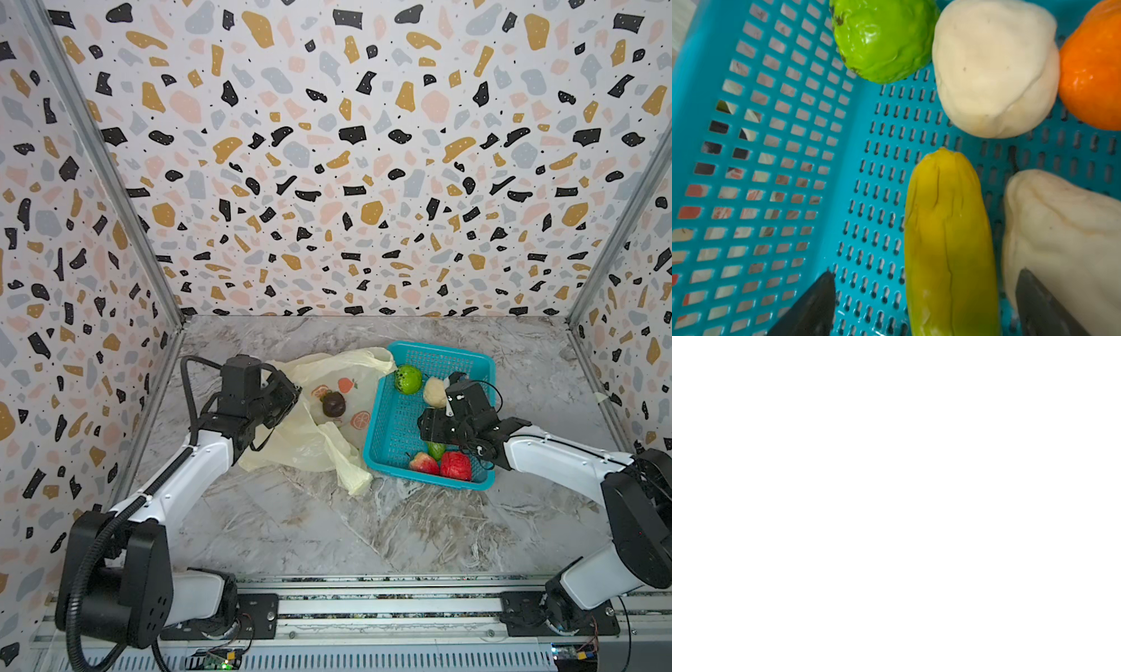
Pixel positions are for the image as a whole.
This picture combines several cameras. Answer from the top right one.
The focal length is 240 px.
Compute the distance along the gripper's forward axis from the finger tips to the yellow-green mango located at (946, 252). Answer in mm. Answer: Approximately 15 mm.
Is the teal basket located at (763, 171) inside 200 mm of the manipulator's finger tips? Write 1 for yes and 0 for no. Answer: 1
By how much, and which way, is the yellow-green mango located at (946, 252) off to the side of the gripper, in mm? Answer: 10 mm to the right, roughly.
